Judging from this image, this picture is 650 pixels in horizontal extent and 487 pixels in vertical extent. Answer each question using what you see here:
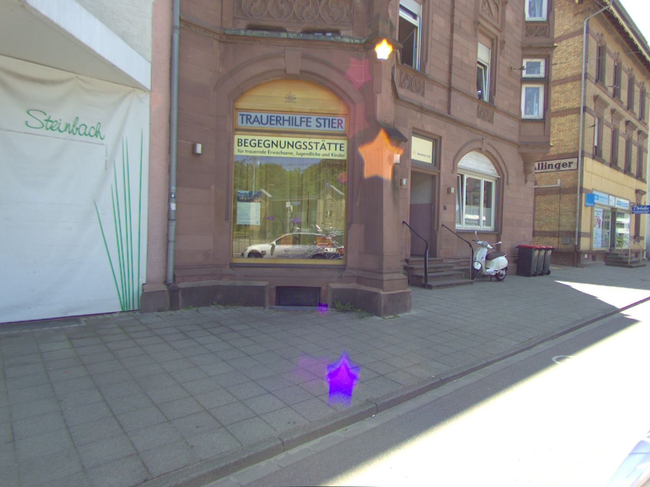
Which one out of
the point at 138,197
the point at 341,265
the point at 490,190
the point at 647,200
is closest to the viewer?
the point at 138,197

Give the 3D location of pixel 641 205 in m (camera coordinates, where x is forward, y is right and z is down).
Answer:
(24.93, 19.77, -2.31)

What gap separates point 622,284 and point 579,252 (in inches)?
295

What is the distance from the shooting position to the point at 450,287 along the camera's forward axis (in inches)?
388

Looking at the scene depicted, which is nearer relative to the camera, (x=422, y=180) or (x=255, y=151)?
(x=255, y=151)

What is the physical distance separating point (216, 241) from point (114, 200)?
172 cm

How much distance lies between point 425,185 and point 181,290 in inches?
305

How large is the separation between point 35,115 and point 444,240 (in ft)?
31.6

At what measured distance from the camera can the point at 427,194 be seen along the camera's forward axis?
1165 centimetres

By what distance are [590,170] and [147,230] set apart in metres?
21.0

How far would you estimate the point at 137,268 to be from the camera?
6.24 m

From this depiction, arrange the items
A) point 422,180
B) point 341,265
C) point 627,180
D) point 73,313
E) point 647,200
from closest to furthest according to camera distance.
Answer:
point 73,313
point 341,265
point 422,180
point 627,180
point 647,200

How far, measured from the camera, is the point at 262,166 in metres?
7.84

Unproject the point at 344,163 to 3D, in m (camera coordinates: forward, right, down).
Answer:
(7.81, 0.38, -1.49)

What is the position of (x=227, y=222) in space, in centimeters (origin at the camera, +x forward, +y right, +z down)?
(705, -169, -36)

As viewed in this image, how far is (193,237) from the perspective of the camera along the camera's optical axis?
6783 mm

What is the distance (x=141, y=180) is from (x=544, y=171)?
67.0 ft

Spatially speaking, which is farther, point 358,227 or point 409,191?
point 409,191

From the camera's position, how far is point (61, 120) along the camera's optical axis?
18.1ft

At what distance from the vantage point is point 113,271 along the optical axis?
6.01 m

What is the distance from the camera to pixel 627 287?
467 inches

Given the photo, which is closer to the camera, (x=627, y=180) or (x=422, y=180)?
(x=422, y=180)

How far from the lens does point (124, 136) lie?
6014 millimetres
